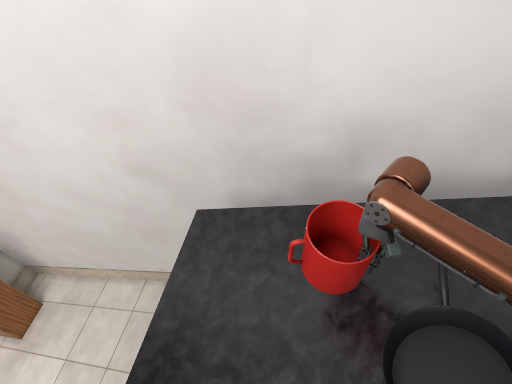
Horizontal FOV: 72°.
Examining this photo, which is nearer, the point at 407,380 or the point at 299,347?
the point at 407,380

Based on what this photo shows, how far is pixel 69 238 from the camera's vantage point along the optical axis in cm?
228.0

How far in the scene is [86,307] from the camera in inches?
100.65

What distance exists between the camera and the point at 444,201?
1026 millimetres

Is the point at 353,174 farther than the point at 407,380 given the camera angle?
Yes

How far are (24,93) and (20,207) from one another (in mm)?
1048

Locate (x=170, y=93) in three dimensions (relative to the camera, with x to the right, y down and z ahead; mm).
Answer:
(-276, -318, 1143)

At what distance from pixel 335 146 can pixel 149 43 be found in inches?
25.38

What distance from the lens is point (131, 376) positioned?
1.020 meters

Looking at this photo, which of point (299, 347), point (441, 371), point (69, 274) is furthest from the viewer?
point (69, 274)

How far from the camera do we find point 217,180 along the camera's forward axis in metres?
1.444

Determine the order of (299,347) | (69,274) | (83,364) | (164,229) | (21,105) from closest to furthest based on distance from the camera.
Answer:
(299,347) < (21,105) < (164,229) < (83,364) < (69,274)

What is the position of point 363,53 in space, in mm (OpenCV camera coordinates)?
(272, -350, 895)

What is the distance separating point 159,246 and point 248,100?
126.0 cm

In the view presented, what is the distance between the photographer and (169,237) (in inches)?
76.47

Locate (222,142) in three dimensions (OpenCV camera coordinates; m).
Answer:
(-0.119, -0.177, 1.264)

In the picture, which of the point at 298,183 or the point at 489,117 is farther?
the point at 298,183

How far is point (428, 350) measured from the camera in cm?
79.4

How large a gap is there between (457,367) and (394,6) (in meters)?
0.800

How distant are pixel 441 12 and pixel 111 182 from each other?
1.423m

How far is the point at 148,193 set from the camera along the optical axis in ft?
5.387

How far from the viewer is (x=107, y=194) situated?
173.5 centimetres

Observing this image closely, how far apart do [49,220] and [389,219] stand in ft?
7.015
